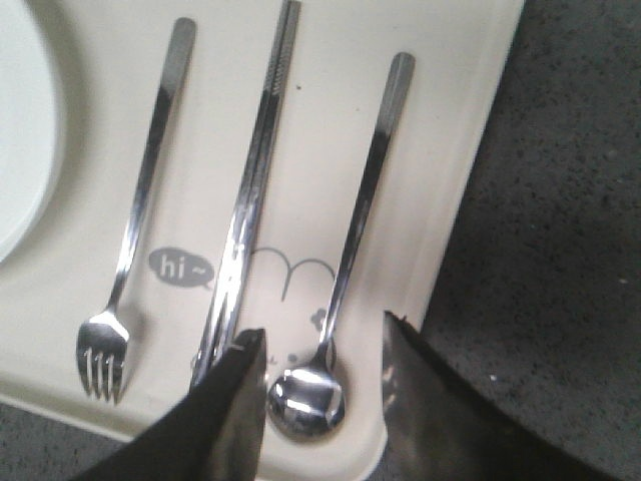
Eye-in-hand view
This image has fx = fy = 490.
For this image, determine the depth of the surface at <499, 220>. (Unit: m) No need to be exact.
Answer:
Depth: 0.22 meters.
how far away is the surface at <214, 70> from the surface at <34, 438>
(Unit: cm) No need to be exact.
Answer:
Roughly 20 centimeters.
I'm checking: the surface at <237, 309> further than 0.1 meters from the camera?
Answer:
Yes.
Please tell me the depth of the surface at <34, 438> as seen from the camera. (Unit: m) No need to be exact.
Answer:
I'd say 0.25 meters.
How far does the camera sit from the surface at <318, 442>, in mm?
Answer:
Maybe 233 millimeters.
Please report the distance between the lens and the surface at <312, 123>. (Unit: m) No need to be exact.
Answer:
Its depth is about 0.22 meters.
